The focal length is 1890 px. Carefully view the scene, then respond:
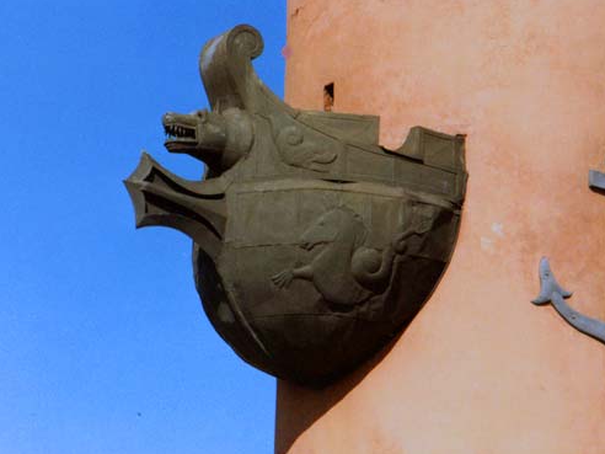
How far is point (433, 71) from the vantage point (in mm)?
12593

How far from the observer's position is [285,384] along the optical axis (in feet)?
42.8

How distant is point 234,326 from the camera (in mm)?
12266

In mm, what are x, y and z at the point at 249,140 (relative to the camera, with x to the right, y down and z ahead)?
(-341, -549, 12065)

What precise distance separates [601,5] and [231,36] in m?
2.58

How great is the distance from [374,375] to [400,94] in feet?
6.20

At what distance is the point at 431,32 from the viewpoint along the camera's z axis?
12687 millimetres

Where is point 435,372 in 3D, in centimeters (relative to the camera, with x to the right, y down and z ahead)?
(85, 93, 1209)

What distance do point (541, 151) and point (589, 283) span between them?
0.92m

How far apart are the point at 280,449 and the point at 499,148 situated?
2.61m

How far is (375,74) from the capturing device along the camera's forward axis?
1275cm

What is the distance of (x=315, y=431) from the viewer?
1265 cm

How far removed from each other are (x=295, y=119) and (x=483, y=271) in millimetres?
1557

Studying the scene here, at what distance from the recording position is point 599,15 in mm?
12817

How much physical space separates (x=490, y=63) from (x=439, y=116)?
0.49 metres

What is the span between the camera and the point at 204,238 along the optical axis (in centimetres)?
1194

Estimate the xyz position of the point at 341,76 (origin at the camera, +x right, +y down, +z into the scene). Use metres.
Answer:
(0.27, -1.03, 12.98)

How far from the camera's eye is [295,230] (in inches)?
467
